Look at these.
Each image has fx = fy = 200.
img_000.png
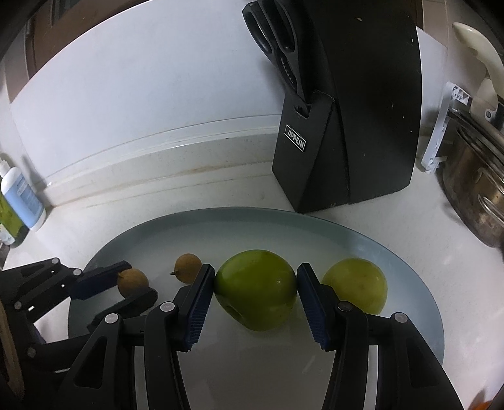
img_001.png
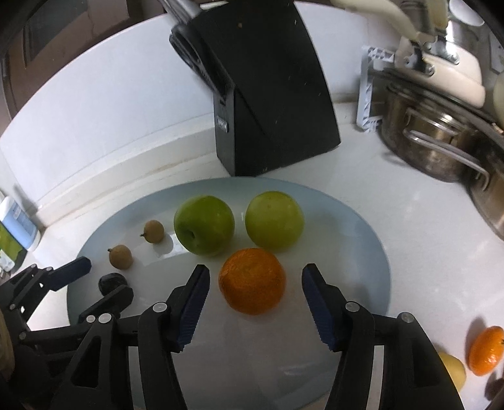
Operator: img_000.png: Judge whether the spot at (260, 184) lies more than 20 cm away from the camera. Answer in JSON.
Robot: {"estimate": true}
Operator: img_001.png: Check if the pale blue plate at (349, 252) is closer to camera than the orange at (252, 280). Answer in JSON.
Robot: {"estimate": false}
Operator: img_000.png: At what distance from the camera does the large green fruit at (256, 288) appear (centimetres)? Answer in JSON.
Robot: {"estimate_cm": 9.6}
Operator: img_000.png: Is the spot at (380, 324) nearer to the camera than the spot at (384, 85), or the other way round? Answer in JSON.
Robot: {"estimate": "spot at (380, 324)"}
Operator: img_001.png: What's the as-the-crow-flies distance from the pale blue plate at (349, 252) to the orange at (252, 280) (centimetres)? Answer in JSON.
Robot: {"estimate_cm": 8.6}
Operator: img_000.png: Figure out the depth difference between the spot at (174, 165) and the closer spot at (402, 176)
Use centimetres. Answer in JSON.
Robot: {"estimate_cm": 6.4}
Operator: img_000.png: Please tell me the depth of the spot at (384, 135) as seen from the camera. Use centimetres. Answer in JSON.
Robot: {"estimate_cm": 14.3}
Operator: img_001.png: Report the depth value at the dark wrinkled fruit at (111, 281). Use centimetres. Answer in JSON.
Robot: {"estimate_cm": 13.8}
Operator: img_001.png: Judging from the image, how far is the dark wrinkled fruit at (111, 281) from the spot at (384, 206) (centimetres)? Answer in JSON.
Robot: {"estimate_cm": 29.1}
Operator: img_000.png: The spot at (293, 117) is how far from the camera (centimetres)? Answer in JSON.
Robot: {"estimate_cm": 17.2}
